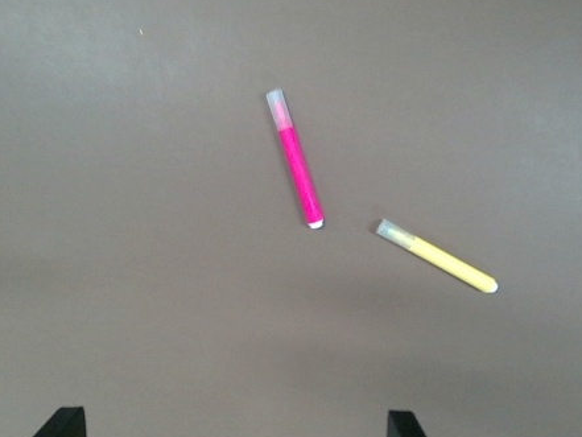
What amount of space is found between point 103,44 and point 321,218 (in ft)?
0.839

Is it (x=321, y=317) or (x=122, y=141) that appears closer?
(x=122, y=141)

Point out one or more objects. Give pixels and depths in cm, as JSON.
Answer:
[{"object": "yellow pen", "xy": [438, 258], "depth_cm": 50.2}, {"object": "magenta pen", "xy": [296, 160], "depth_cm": 47.7}]

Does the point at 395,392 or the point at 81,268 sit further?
the point at 395,392

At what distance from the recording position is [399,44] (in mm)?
478

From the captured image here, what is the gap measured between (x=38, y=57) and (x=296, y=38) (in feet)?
0.774

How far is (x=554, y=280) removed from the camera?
1.700 feet

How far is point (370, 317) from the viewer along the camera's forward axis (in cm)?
51.4

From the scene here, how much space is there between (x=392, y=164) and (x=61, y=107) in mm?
315

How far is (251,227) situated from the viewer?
0.495 m

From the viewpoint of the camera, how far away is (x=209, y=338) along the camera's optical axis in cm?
50.9

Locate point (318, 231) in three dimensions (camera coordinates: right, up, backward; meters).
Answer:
(0.027, -0.013, -0.499)

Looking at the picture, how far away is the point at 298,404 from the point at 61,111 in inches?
14.61

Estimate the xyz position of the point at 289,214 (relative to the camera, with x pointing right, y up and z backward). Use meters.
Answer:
(-0.002, 0.004, -0.496)

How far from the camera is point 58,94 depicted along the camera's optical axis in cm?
46.9

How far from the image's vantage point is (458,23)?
479 mm

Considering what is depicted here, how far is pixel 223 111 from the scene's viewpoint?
47.9 cm
